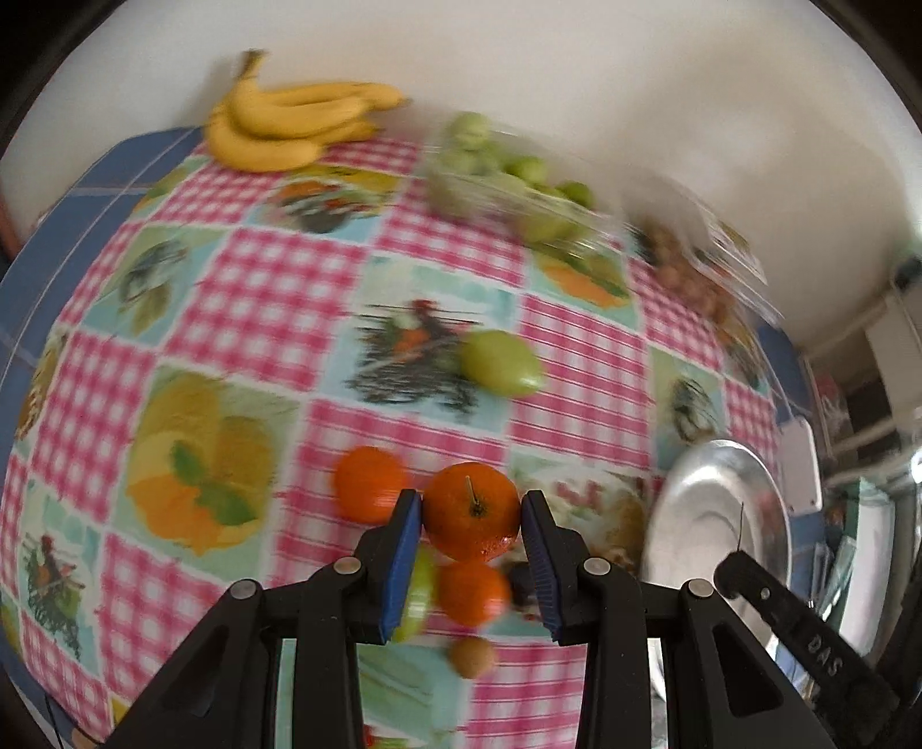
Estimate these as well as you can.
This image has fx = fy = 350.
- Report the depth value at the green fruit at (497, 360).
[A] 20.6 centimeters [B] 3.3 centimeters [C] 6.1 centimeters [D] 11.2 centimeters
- [A]
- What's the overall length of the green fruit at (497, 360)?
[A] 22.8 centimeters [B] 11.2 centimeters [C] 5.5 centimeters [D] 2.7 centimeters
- [C]
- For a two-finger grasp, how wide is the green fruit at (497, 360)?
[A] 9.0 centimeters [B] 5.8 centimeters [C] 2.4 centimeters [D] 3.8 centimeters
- [D]
